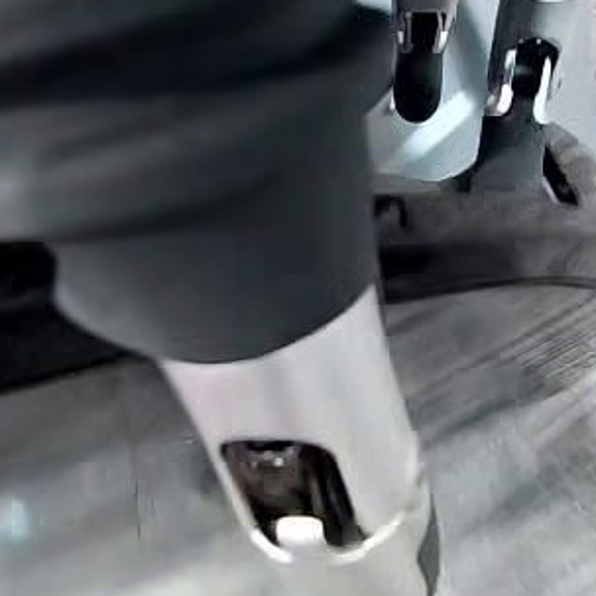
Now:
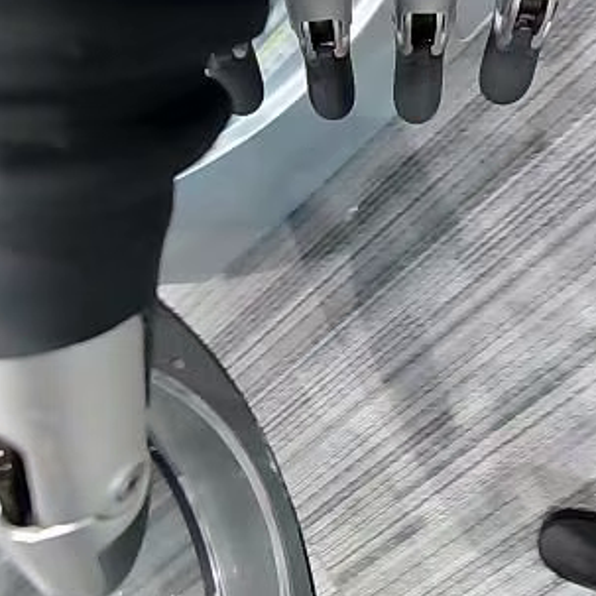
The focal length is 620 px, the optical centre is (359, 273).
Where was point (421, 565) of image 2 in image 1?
out of view
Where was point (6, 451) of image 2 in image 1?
on the gripper
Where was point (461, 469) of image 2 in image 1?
out of view
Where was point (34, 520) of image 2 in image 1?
on the gripper
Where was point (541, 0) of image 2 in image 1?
on the gripper
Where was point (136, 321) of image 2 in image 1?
on the gripper
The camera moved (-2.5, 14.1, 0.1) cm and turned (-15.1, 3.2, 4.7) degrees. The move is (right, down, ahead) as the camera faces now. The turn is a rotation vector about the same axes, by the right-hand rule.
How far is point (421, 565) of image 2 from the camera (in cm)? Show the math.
Match in image 1: out of view, so can't triangulate
Depth ≈ 64.5 cm
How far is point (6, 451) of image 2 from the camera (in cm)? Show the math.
Match in image 1: it moves with the camera, so can't triangulate
Depth ≈ 7.7 cm
